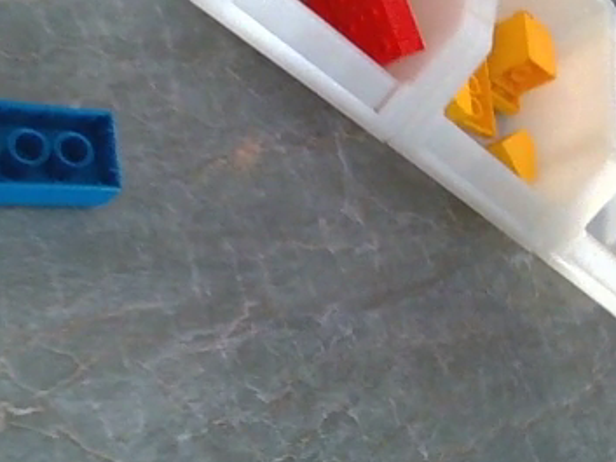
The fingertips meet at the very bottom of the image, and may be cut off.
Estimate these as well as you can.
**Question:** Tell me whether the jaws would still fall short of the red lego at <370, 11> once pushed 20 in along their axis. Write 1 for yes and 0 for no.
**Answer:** 0

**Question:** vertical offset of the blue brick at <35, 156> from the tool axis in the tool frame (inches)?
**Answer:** down: 0.8 in

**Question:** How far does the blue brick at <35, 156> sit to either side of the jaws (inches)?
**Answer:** left: 4.0 in

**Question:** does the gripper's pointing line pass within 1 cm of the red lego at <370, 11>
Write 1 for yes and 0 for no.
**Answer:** 0

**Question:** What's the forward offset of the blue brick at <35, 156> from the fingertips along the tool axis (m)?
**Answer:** 0.155 m

